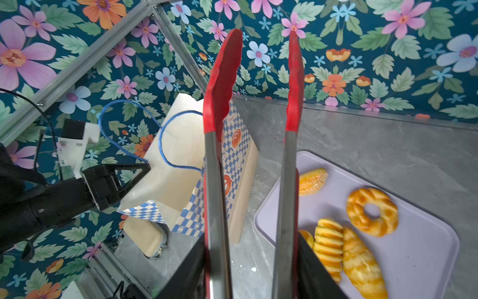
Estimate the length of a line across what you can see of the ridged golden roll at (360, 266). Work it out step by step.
Physical size ≈ 6.5 cm
Edges: (347, 276), (374, 257)
Apparent size = √((374 − 347)² + (276 − 257)²) = 33 px
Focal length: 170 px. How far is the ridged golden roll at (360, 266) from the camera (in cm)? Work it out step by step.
Distance = focal length × physical size ÷ apparent size = 170 × 6.5 ÷ 33 = 33.5 cm
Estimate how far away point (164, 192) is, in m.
0.39
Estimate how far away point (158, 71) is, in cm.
67.2
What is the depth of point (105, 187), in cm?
26.4
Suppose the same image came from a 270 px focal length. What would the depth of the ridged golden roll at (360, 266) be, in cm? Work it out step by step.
Distance = focal length × physical size ÷ apparent size = 270 × 6.5 ÷ 33 = 53.2 cm
